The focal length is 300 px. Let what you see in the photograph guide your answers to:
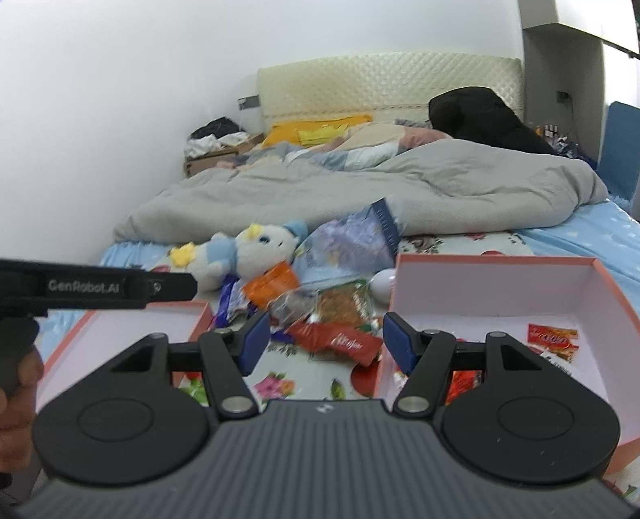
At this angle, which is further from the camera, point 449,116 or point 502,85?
point 502,85

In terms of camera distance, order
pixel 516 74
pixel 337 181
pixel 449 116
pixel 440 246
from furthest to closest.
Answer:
pixel 516 74 → pixel 449 116 → pixel 337 181 → pixel 440 246

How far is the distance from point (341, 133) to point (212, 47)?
134.6 cm

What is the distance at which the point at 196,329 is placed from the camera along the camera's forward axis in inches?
18.30

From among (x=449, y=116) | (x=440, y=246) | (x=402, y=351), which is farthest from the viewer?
(x=449, y=116)

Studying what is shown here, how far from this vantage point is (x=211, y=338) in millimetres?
89

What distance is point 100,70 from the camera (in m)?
0.99

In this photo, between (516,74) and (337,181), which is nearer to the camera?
(337,181)

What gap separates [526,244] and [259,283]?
1.885 feet

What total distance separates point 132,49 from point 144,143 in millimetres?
604

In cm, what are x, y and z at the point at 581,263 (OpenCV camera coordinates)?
(40.1, 1.2, 33.1)

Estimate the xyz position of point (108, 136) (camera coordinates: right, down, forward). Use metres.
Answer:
(-1.088, -0.612, 1.162)

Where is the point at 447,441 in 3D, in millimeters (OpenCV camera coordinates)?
(24, 35, 45)

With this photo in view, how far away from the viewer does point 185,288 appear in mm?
174

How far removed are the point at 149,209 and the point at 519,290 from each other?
3.100 ft

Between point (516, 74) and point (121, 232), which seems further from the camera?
point (516, 74)

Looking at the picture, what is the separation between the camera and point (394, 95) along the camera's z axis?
1.68 m

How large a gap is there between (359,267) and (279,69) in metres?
1.80

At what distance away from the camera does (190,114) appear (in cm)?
183.8

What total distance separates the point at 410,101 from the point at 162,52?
5.481 feet

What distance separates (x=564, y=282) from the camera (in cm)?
35.5

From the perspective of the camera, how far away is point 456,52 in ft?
4.85

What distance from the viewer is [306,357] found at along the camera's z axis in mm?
433
